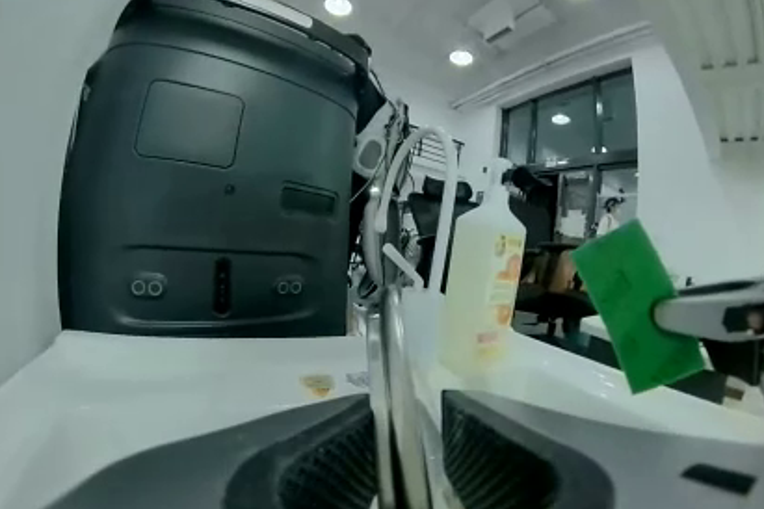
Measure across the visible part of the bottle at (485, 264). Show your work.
Real span ~ 31.7 cm
Opposite edges: (468, 378), (501, 159)
Apparent span = sqrt((501 - 468)**2 + (378 - 159)**2) = 221 px
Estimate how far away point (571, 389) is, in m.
0.329
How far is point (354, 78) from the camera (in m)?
0.538
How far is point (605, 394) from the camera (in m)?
0.294
